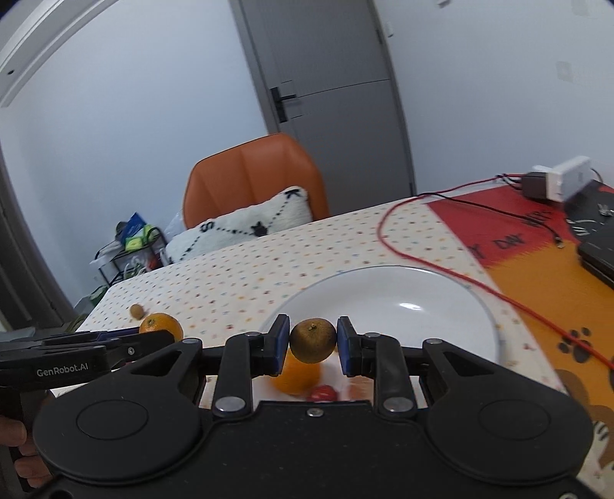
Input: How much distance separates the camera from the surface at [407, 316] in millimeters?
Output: 263 millimetres.
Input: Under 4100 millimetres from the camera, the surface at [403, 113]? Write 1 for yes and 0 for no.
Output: 1
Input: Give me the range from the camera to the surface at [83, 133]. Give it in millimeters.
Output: 1518 millimetres.
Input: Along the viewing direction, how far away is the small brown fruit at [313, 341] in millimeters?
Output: 124 millimetres.
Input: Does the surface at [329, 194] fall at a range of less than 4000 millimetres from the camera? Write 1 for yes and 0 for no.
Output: 1
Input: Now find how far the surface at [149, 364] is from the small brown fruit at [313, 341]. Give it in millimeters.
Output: 72 millimetres.
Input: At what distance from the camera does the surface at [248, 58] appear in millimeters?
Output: 1451 millimetres.
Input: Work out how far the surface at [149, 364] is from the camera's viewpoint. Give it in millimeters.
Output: 71 millimetres.
